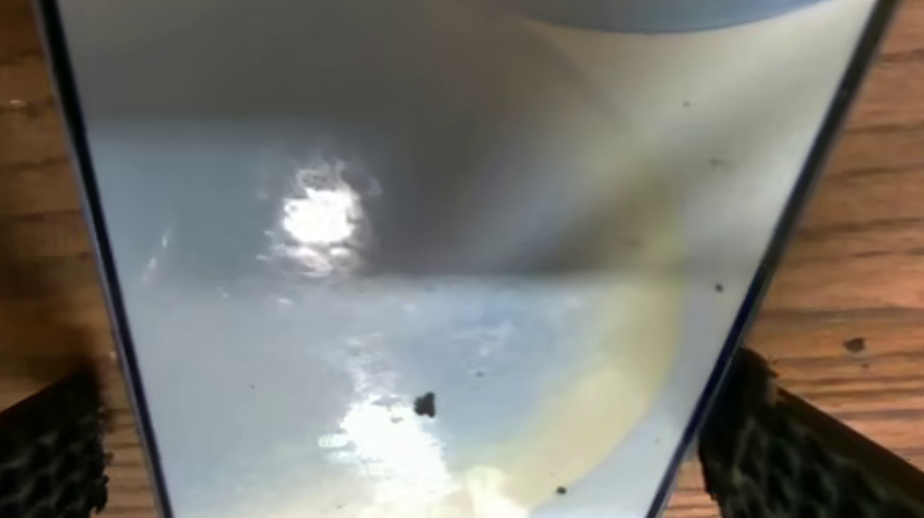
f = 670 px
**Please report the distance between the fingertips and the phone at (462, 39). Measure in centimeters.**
5.8 cm.

